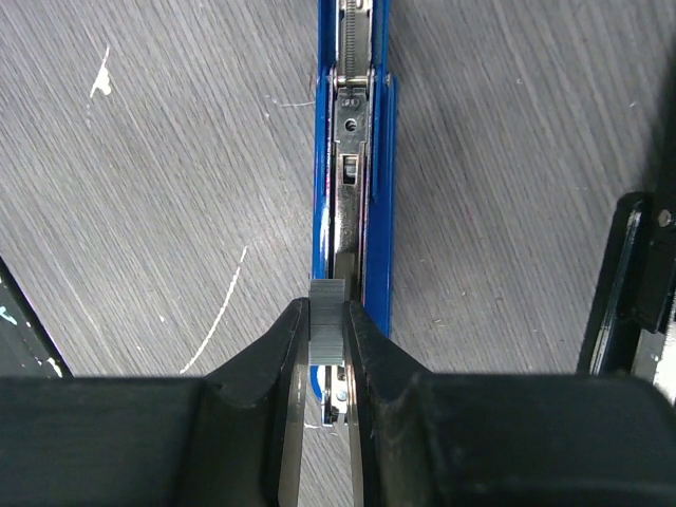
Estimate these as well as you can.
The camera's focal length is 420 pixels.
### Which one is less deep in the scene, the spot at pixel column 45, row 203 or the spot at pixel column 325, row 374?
The spot at pixel column 325, row 374.

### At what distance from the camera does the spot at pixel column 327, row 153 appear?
14.7 cm.

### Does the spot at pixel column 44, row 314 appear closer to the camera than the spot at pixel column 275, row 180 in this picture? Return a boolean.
False

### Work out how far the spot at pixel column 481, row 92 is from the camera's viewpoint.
16.1 cm.

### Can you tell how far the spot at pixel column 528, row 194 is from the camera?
16.8 cm.

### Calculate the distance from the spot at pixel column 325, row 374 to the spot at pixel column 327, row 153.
8.5 cm.

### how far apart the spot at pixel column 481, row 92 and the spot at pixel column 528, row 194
4.5 cm.

